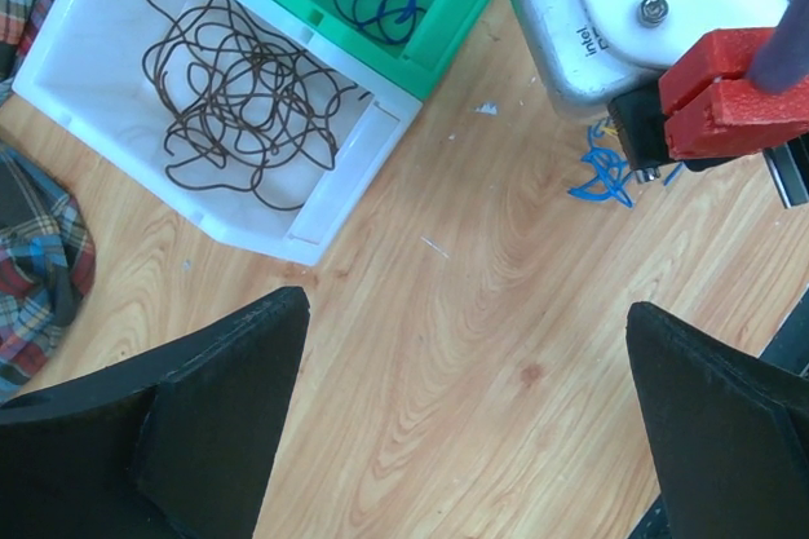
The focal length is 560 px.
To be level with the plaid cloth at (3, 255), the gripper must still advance 14 centimeters.
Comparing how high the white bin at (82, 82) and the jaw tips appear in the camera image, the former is higher.
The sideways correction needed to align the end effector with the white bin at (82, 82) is 22 centimeters to the left.
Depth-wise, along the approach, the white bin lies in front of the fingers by 18 centimeters.
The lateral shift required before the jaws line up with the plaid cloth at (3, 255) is 32 centimeters to the left.
